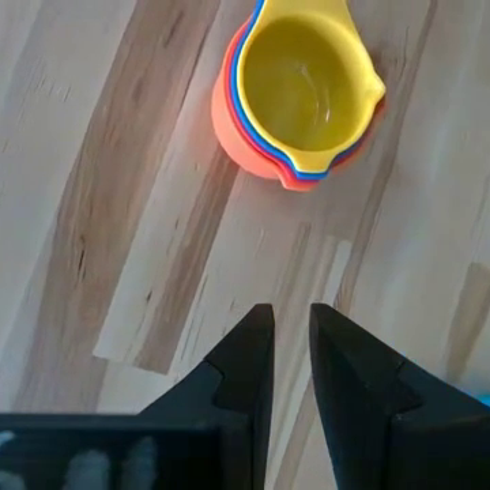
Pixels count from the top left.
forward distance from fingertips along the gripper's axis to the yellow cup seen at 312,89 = 0.17 m
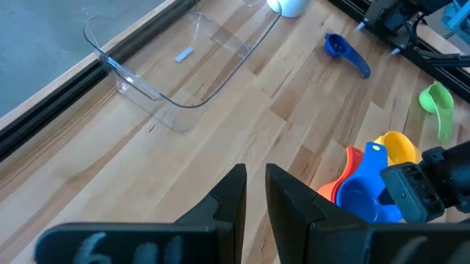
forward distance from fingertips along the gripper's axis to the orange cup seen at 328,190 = 0.21 m
